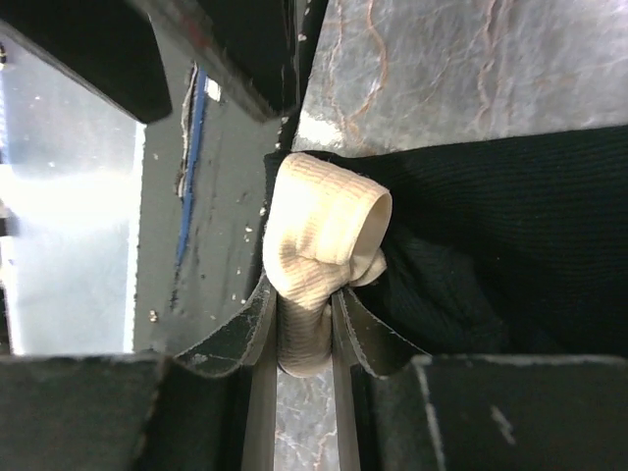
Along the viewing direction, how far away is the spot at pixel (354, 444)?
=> roughly 8.0 cm
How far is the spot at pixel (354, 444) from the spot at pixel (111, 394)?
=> roughly 6.2 cm
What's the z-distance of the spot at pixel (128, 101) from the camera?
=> roughly 10.9 cm
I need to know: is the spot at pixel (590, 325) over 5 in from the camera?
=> no
